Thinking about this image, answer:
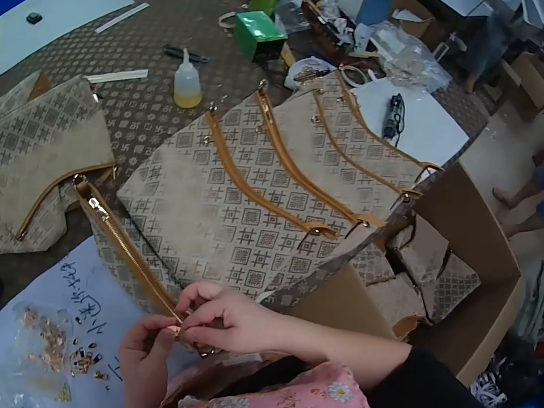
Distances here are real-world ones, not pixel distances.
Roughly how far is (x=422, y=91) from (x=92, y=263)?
1.106 meters

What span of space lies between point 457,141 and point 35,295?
1310 millimetres

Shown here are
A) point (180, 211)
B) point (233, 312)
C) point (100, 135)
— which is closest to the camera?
point (233, 312)

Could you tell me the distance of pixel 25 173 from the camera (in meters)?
0.447

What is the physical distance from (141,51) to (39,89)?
368mm

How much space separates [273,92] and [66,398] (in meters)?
0.902

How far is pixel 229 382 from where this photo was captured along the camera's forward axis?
13.66 inches

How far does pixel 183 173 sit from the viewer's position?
52.5 centimetres

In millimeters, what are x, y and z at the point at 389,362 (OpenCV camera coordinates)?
(153, 191, 321)

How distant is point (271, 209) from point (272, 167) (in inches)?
3.01

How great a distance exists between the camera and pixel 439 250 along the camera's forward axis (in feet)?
4.353

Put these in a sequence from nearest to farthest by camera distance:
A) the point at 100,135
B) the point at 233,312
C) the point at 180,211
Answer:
the point at 233,312
the point at 180,211
the point at 100,135

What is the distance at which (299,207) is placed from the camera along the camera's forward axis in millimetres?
500

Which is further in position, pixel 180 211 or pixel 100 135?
pixel 100 135

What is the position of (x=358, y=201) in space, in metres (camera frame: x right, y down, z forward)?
(0.165, -0.006, 0.564)

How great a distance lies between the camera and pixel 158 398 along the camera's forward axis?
279 mm

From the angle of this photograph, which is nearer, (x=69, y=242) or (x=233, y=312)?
(x=233, y=312)

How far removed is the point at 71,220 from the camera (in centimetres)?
55.5

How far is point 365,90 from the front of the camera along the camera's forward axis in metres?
0.866

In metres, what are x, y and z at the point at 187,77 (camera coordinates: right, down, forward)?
(-0.186, -0.298, 0.643)

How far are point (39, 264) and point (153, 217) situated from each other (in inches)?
12.34

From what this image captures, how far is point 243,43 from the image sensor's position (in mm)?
835
